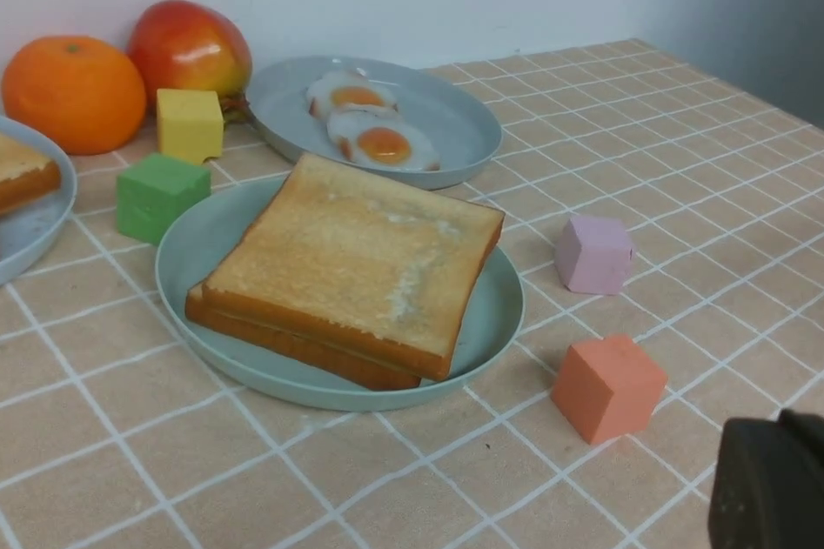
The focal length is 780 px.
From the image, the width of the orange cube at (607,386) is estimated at 5.4 centimeters.
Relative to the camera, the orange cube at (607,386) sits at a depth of 34.6 centimeters.
